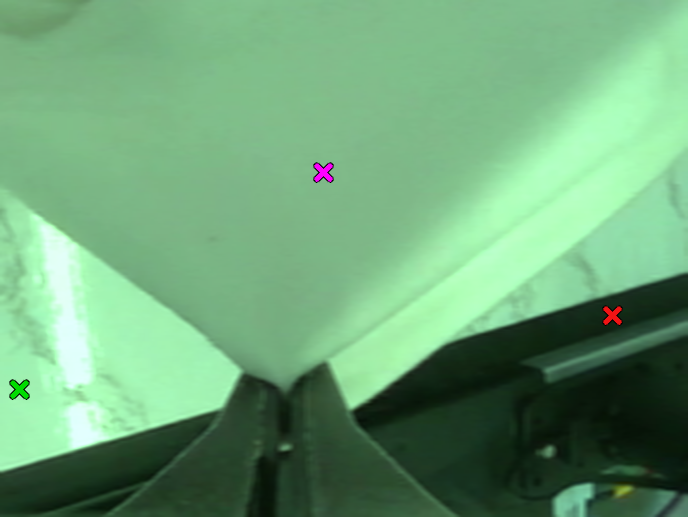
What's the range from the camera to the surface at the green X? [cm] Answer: About 32.3 centimeters
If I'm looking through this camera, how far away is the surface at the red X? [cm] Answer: About 54.4 centimeters
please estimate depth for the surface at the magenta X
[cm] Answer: About 18.3 centimeters
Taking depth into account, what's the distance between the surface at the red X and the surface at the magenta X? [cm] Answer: About 40.8 centimeters
